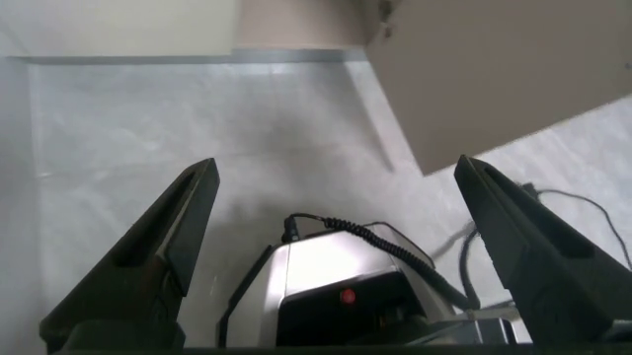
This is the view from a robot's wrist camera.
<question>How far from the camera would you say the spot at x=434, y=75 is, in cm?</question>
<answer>74.6 cm.</answer>
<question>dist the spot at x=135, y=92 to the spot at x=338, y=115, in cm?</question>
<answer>55.7 cm.</answer>
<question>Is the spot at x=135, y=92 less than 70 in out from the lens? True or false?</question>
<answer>True.</answer>
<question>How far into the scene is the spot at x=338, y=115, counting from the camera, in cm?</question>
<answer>99.4 cm.</answer>
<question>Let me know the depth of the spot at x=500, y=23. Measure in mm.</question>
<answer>577 mm.</answer>
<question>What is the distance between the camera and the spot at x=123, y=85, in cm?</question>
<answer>79.9 cm.</answer>
